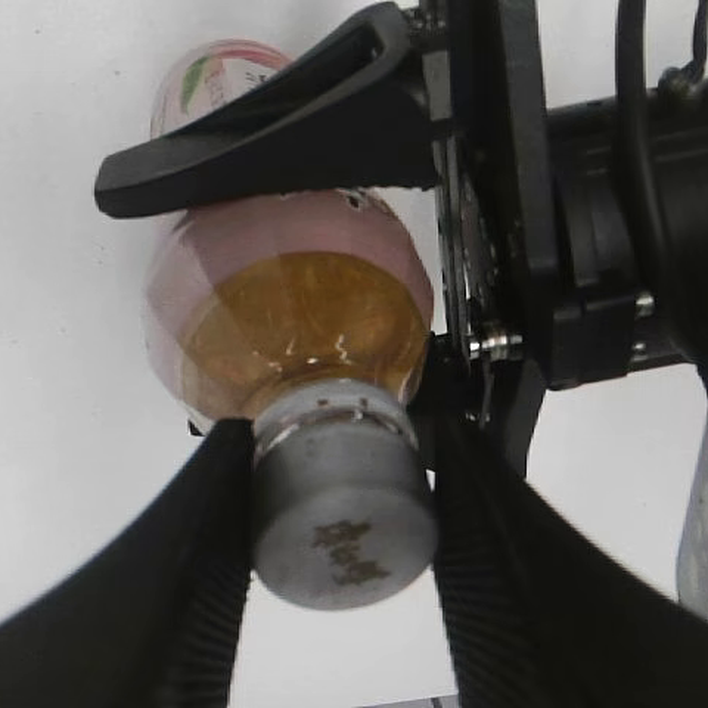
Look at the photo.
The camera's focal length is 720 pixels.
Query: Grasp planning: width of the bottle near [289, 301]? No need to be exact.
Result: 5 cm
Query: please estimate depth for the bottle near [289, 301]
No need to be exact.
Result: 13 cm
